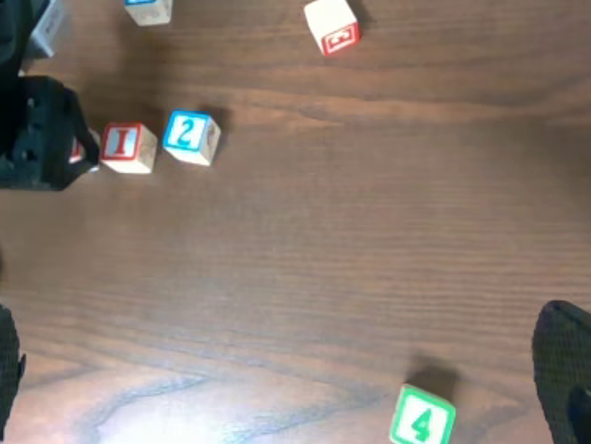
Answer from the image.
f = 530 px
distance from camera to the cube at pixel (191, 136)? Roughly is fine.
381 mm
Would the cube at pixel (191, 136) go between two walls 17 mm apart? Write 1 for yes and 0 for no.
0
